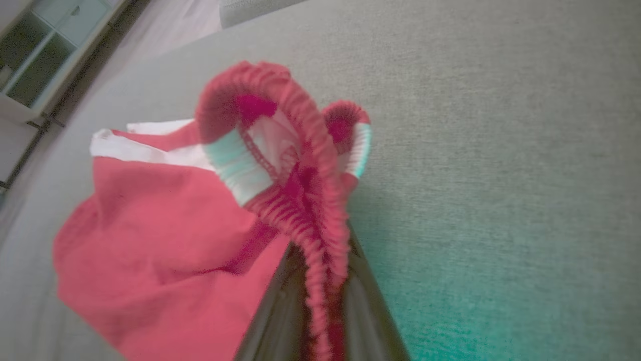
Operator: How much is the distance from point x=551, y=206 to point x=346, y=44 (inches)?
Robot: 6.8 in
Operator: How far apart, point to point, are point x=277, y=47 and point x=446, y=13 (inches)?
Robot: 5.7 in
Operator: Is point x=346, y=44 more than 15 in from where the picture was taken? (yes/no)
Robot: No
